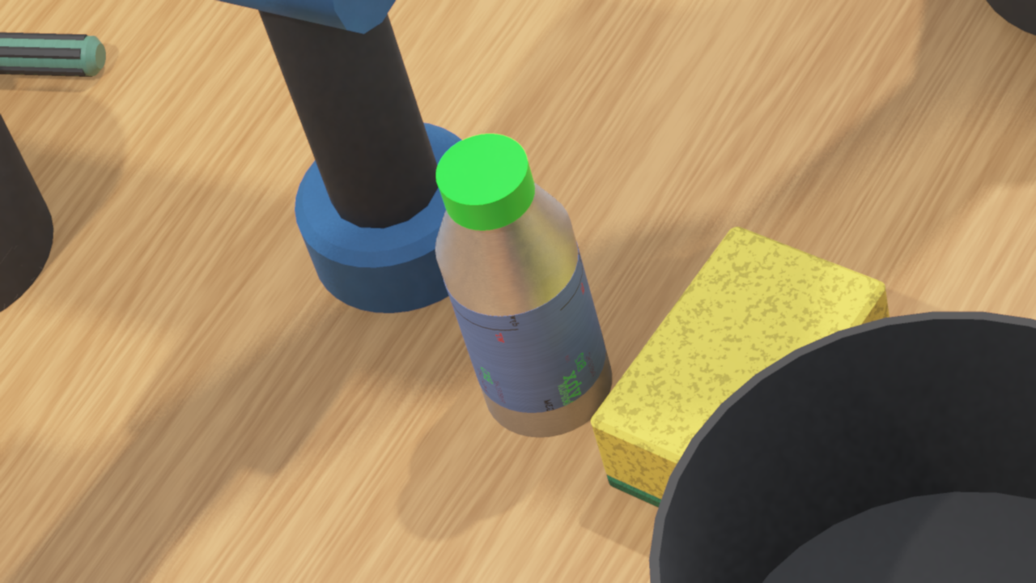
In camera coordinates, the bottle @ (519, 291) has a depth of 881 mm.
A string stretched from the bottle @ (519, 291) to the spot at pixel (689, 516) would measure 104 mm.
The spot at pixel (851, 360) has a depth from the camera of 837 mm.
